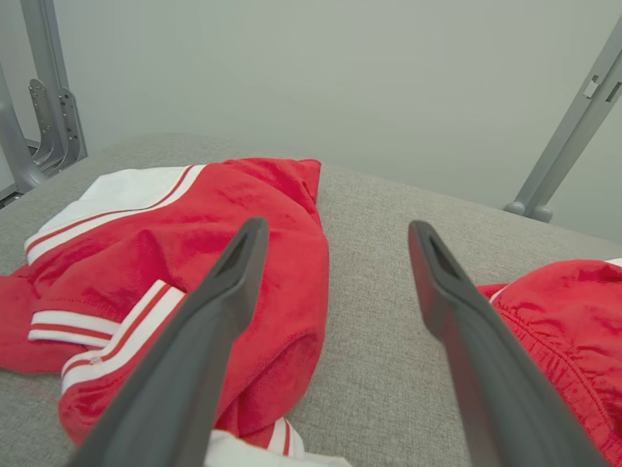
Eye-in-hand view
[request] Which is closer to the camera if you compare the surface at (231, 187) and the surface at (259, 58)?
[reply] The surface at (231, 187) sits closer.
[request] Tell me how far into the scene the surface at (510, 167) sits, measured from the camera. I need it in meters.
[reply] About 0.625 m.
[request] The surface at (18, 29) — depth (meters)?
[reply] Around 0.584 m.
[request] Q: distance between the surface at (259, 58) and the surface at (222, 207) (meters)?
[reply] Roughly 0.446 m.
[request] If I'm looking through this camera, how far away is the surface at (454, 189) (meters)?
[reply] The surface at (454, 189) sits about 0.672 m away.
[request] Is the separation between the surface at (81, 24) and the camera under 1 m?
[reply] yes
